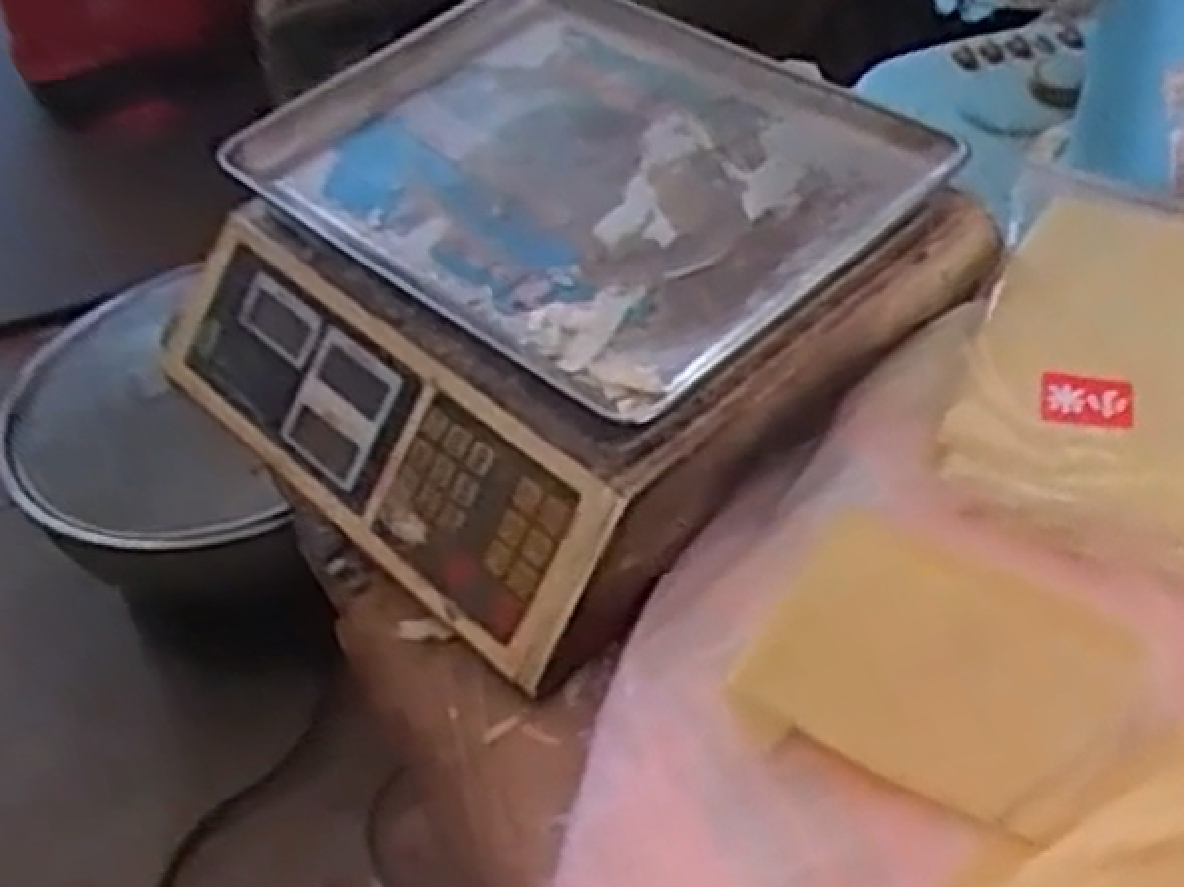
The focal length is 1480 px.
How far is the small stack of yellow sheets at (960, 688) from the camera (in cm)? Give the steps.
Opposite edges: (772, 606), (1119, 747)
True size ≈ 14.2 cm
Size in the image = √((1119 - 772)² + (747 - 606)²) = 375 px
Depth = focal length · true size / size in the image = 1480 · 14.2 / 375 = 56.0 cm
